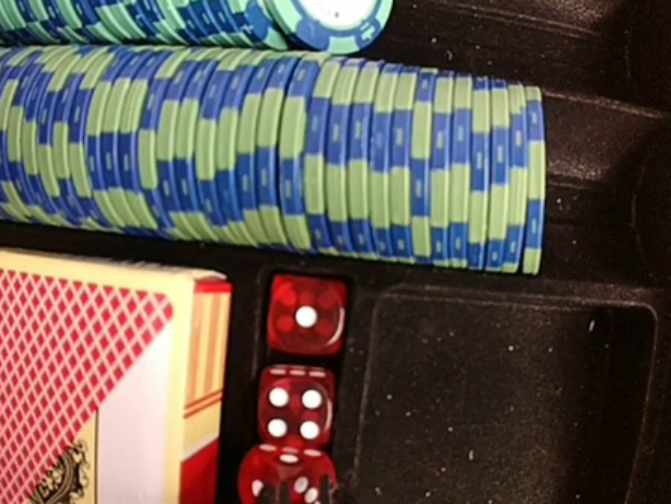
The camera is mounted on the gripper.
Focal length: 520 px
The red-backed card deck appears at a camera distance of 93 millimeters.
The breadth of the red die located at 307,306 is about 15 millimeters.
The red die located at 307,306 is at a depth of 106 millimeters.
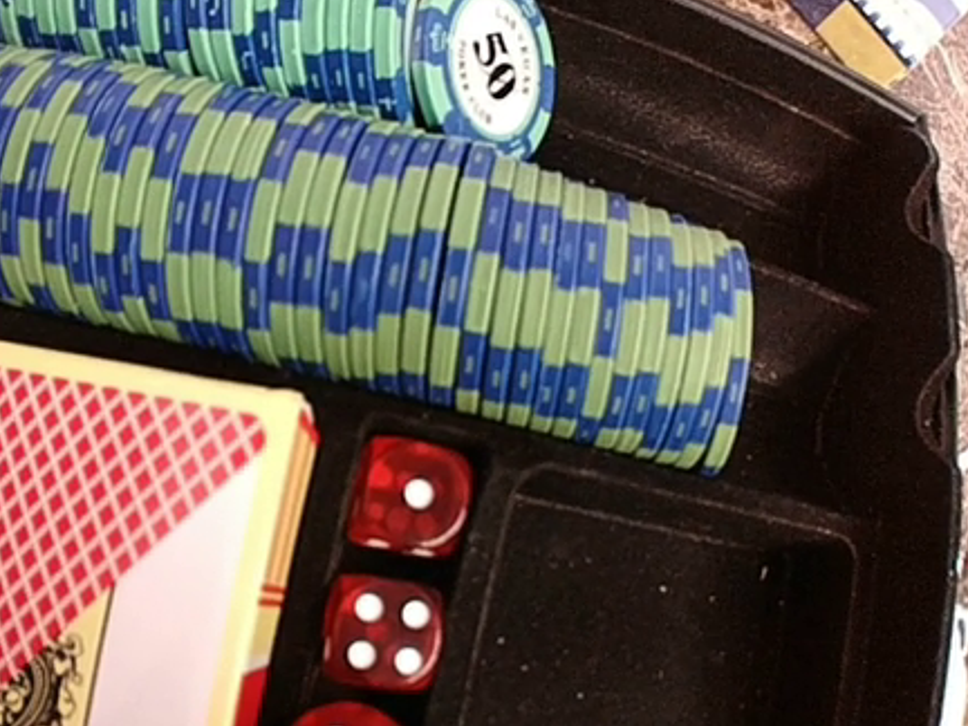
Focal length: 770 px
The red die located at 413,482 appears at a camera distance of 113 millimeters.
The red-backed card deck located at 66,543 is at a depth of 90 millimeters.
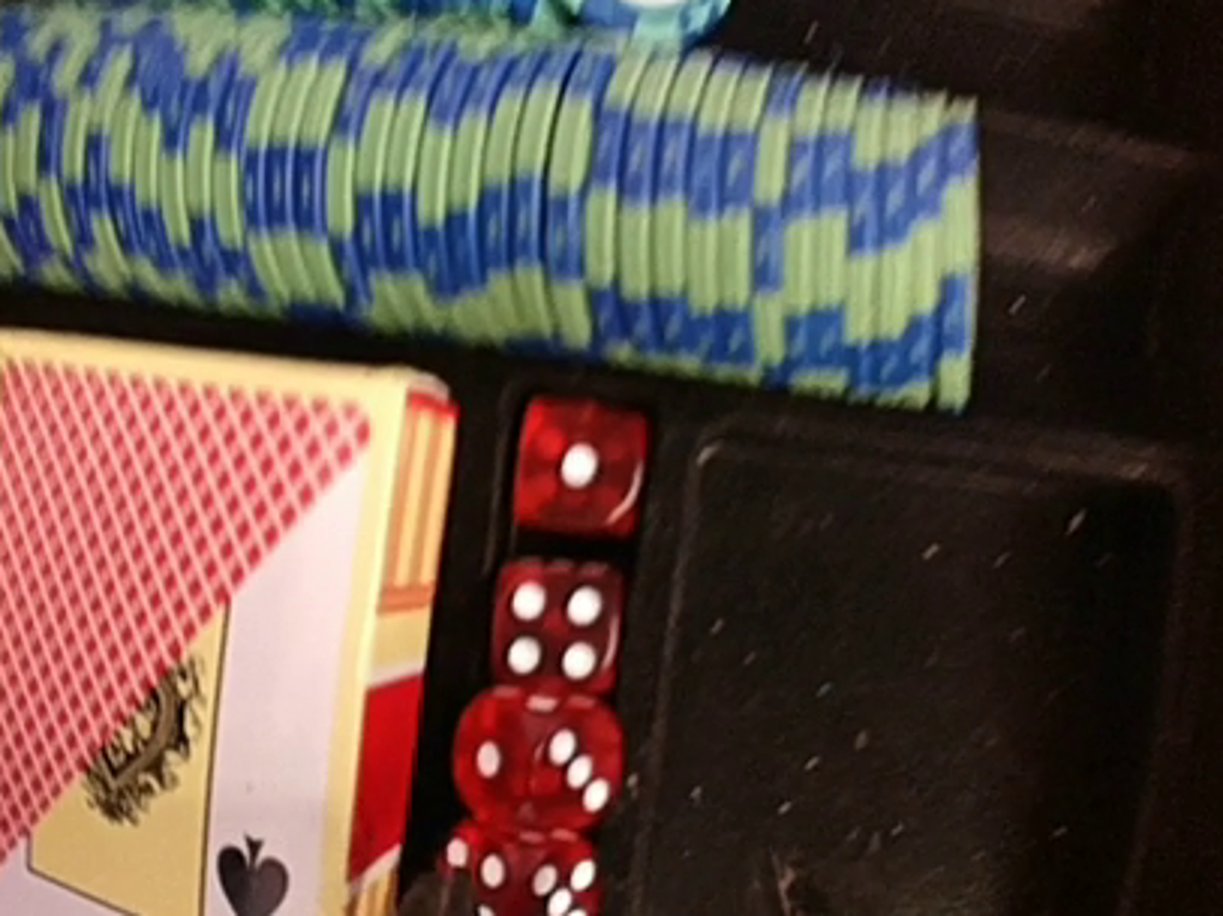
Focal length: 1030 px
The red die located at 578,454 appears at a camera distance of 129 millimeters.
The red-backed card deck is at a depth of 113 millimeters.
